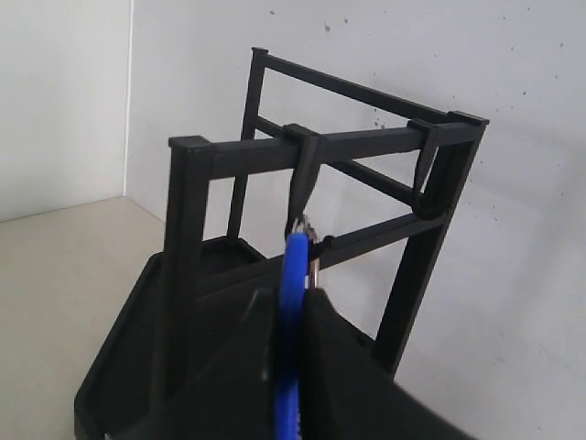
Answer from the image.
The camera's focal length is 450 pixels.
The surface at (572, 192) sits 0.426 metres from the camera.
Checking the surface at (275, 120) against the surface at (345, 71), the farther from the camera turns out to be the surface at (275, 120).
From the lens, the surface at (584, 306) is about 0.436 metres away.
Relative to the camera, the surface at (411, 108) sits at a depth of 0.319 metres.
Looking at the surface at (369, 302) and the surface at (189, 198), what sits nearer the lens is the surface at (189, 198).
